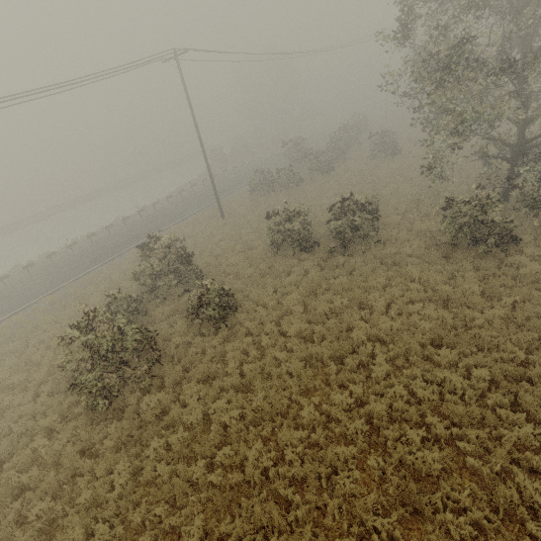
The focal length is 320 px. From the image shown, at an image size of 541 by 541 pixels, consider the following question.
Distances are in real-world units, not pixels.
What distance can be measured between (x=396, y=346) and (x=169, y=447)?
7854mm

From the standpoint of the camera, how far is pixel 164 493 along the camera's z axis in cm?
793

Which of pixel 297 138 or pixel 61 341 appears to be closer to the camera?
pixel 61 341

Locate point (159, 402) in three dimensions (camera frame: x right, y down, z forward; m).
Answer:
(-3.94, 4.66, 10.93)

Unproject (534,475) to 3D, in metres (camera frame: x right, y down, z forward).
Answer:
(5.66, 4.41, 7.00)

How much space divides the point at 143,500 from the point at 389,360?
26.7 ft

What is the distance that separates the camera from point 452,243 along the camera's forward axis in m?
14.7

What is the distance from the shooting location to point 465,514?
6.35 m

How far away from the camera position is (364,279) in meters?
14.5

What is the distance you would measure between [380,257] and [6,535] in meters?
16.1

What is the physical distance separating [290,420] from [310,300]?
19.1 ft

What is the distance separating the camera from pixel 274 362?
11227 millimetres

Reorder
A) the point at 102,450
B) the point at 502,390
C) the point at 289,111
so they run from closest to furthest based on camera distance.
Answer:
1. the point at 502,390
2. the point at 102,450
3. the point at 289,111

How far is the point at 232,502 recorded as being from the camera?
25.2 feet

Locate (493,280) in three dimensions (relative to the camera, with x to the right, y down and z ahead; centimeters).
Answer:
(824, 38, 1219)

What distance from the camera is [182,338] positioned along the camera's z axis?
1404 centimetres

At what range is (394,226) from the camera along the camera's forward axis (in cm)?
1837

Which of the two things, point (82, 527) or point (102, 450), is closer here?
point (82, 527)

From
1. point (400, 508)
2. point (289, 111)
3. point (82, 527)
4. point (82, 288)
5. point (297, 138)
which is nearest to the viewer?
point (400, 508)

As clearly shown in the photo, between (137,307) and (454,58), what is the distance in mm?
15831

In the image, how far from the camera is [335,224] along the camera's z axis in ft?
53.7

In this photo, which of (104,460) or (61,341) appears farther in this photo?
(61,341)
